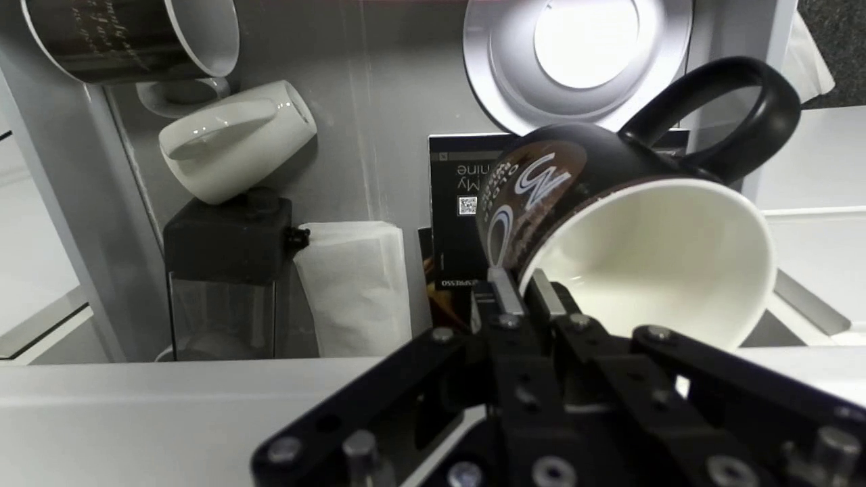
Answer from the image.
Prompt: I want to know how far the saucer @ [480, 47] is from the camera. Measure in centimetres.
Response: 35.7 cm

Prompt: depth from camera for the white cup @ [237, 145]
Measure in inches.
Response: 13.5 in

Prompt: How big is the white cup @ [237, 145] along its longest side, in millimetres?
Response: 112 mm

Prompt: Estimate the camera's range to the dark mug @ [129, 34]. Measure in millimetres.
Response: 296 mm

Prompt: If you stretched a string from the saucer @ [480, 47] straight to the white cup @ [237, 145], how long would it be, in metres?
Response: 0.198 m

